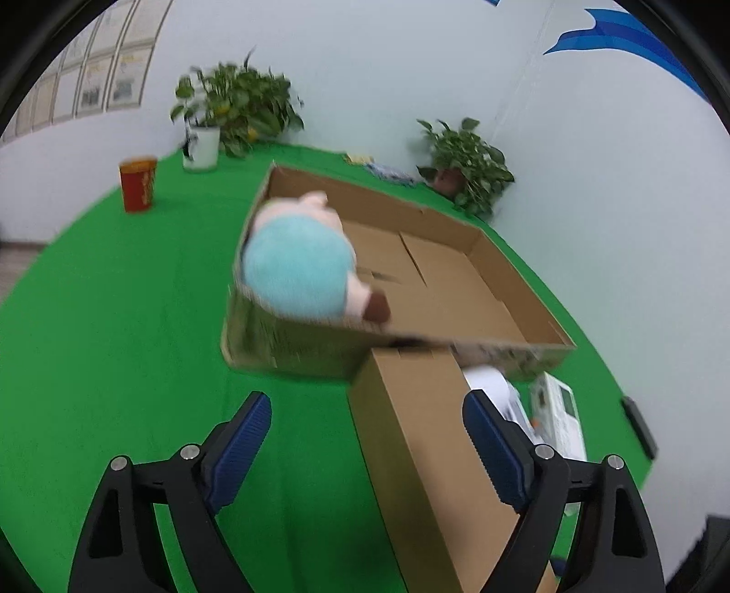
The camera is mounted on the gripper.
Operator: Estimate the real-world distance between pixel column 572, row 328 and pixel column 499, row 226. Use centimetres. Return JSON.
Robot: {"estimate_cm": 57.8}
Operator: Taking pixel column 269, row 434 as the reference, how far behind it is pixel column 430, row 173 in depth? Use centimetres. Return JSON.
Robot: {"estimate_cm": 97.7}
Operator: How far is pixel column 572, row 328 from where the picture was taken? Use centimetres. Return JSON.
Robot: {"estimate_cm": 61.1}
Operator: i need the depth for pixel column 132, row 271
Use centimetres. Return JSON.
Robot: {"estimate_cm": 24.5}
